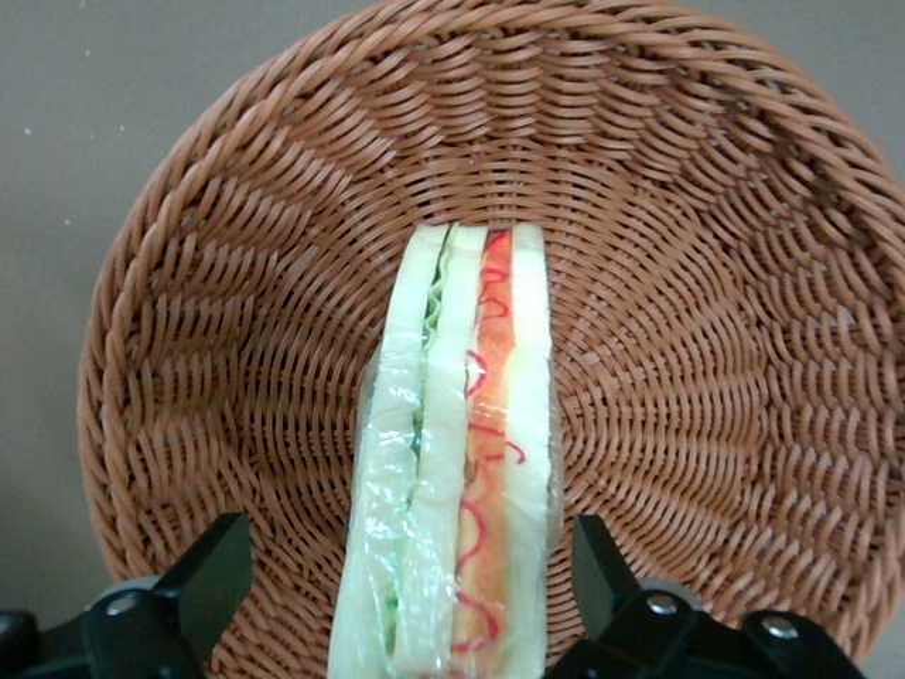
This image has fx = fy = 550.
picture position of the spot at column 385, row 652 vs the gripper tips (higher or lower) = Lower
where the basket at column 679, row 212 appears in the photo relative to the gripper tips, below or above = Above
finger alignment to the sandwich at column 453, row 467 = Right by 1.1 centimetres, up by 2.5 centimetres
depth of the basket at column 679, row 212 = 21.4 centimetres
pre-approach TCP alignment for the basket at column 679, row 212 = Right by 10.0 centimetres, up by 9.5 centimetres
